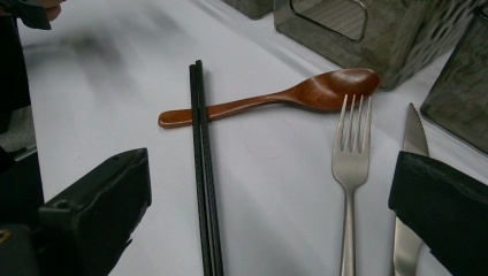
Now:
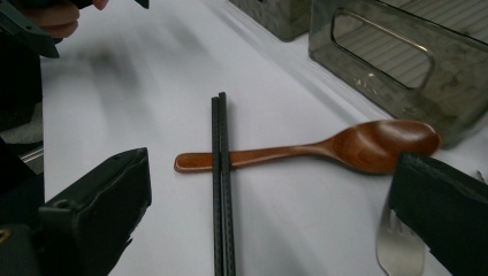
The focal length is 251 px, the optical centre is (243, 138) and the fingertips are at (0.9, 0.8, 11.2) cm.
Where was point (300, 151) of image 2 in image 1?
[268, 99]
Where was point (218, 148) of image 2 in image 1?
[196, 105]
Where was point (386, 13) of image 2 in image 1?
out of view
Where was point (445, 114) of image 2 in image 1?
[380, 58]
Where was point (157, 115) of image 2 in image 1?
[140, 85]
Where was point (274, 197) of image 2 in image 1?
[247, 139]
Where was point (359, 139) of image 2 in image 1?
[317, 88]
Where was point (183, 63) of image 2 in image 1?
[163, 42]
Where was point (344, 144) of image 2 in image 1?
[305, 92]
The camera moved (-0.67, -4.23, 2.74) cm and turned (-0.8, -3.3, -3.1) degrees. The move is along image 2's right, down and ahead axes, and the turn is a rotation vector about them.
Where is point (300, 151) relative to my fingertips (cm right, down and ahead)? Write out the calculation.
In image 1: (268, 99)
Lens distortion: small
Corrected for the turn = (268, 99) rotated by (0.8, 3.3, 3.1) degrees = (285, 97)
Shift in y = 97 - 151 = -54 px
Pixels from centre = 97 - 138 = -41 px
Depth = (focal length * move down - pixels from centre * move ahead) / shift = (251 * (-4.23) - (-41) * 2.74) / (-54) = (-1061.73 - (-112.34)) / (-54) = -949.39 / (-54) = 17.6 cm
Right of the camera = (x - centre x) * depth / focal length = (300 - 243) * 17.6 / 251 = 4.0 cm
Down from the camera = (y - centre y) * depth / focal length = (151 - 138) * 17.6 / 251 = 0.9 cm
From the fingertips = (right, down, depth) - fingertips = (4.0, 0.9, 17.6) - (0.9, 0.8, 11.2) = (3.1, 0.1, 6.4) cm
If I closed now, would that point be between the fingertips? no
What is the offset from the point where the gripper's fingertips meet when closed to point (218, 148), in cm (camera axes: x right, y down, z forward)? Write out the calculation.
In image 1: (196, 105)
Lens distortion: small
Corrected for the turn = (196, 105) rotated by (0.8, 3.3, 3.1) degrees = (213, 100)
Shift in y = 100 - 148 = -48 px
Pixels from centre = 100 - 138 = -38 px
Depth = (focal length * move down - pixels from centre * move ahead) / shift = (251 * (-4.23) - (-38) * 2.74) / (-48) = (-1061.73 - (-104.12)) / (-48) = -957.61 / (-48) = 20.0 cm
Right of the camera = (x - centre x) * depth / focal length = (218 - 243) * 20.0 / 251 = -2.0 cm
Down from the camera = (y - centre y) * depth / focal length = (148 - 138) * 20.0 / 251 = 0.8 cm
From the fingertips = (right, down, depth) - fingertips = (-2.0, 0.8, 20.0) - (0.9, 0.8, 11.2) = (-2.9, 0.0, 8.8) cm
If I closed now, would that point be between the fingertips? no
